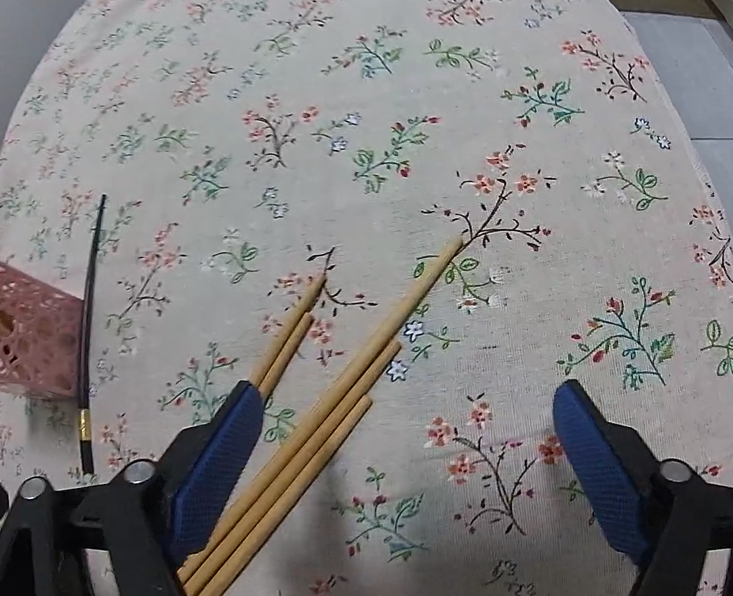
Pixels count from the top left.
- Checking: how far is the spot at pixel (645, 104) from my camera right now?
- 16.5 cm
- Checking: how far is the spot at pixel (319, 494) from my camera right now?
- 16.6 cm
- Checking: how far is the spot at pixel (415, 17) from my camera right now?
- 22.5 cm
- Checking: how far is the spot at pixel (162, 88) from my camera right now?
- 28.2 cm
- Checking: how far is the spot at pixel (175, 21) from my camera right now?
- 31.4 cm
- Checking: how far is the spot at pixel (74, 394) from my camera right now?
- 22.1 cm
